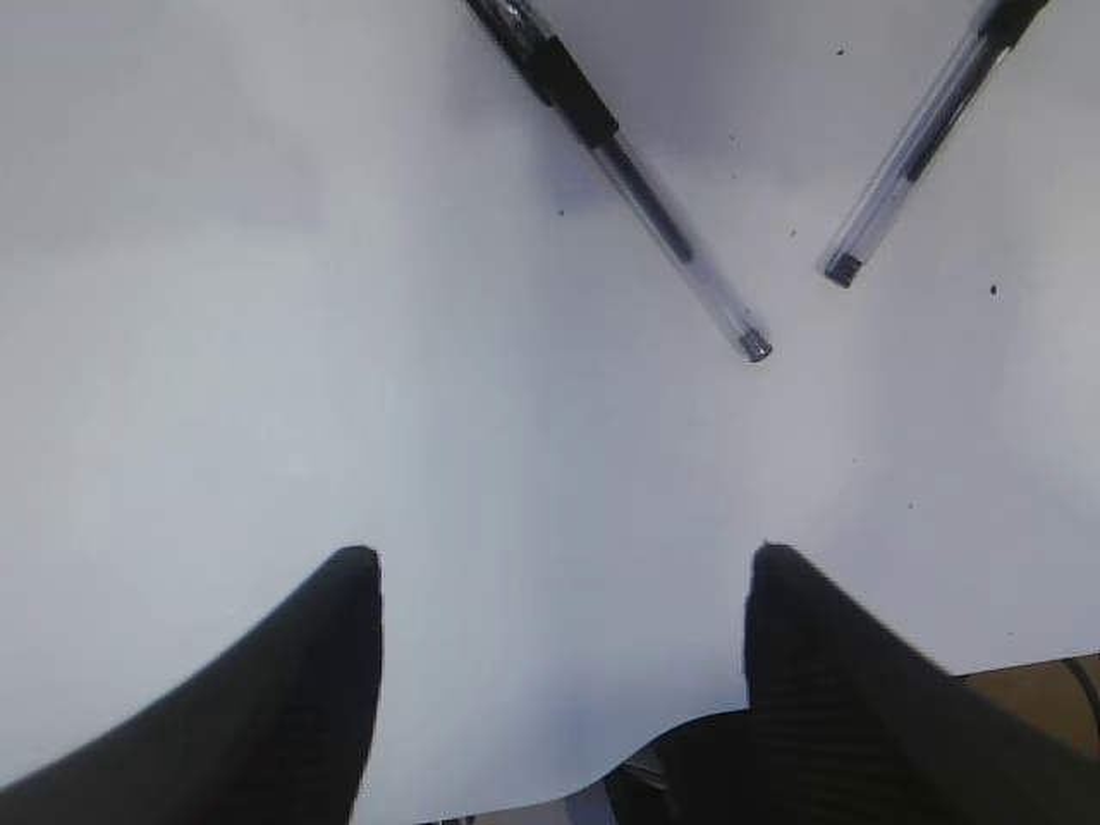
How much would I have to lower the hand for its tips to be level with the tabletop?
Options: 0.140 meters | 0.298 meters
0.140 meters
